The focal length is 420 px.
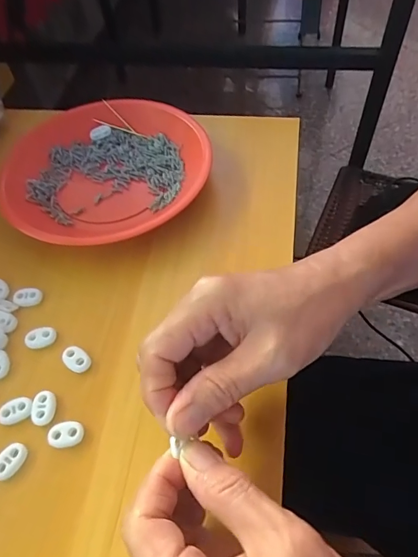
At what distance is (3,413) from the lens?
0.278 meters

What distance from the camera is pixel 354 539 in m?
0.352

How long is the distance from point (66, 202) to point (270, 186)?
7.96 inches

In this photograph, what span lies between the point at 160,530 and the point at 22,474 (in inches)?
5.06

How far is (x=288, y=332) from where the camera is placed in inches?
8.20

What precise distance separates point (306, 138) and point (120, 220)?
102.0 centimetres

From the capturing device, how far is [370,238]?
0.243m

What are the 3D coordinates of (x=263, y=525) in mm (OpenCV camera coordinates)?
(22, 102, 173)

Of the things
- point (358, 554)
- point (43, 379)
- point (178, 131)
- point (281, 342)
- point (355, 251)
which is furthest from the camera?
point (178, 131)

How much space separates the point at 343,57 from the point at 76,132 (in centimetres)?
43.2

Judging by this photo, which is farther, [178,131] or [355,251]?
[178,131]

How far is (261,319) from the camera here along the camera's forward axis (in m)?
0.208

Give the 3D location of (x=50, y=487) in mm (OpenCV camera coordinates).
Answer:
(-97, 128, 256)

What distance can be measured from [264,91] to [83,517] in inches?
55.93

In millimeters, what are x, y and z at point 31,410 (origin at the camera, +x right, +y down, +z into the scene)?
(-118, 88, 278)

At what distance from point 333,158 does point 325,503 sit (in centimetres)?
101.2

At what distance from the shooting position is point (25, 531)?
0.801 ft

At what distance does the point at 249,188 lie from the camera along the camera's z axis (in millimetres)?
423

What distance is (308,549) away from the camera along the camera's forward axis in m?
0.165

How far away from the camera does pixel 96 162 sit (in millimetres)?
418

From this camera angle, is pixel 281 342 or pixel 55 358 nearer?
pixel 281 342

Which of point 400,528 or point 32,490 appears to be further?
point 400,528

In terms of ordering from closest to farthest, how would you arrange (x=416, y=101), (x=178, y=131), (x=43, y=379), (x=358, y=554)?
(x=43, y=379), (x=358, y=554), (x=178, y=131), (x=416, y=101)
